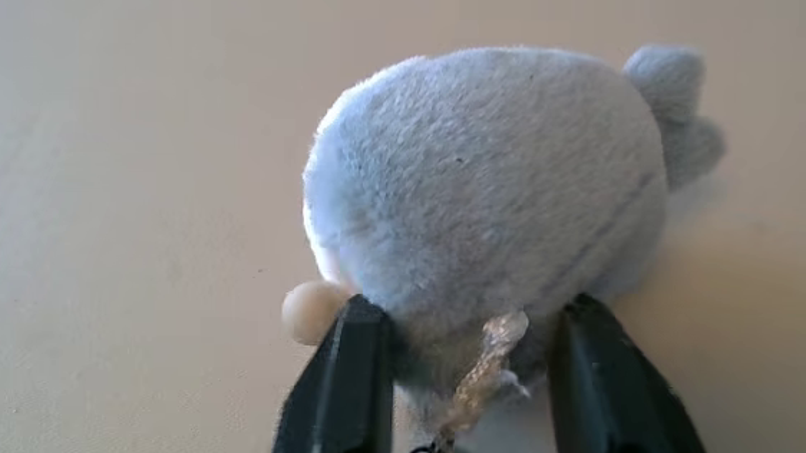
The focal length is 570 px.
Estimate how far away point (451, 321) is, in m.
0.104
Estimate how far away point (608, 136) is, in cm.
10.6
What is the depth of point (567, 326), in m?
0.102
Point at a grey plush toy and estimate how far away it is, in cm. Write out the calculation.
Location: (482, 187)
Edges: (490, 48), (544, 359)
Size in pixels = sqrt((544 - 490)^2 + (359 - 48)^2) = 316 px
Actual size ≈ 6.1 cm
Distance = focal length * actual size / size in pixels = 570 * 6.1 / 316 = 11.0 cm
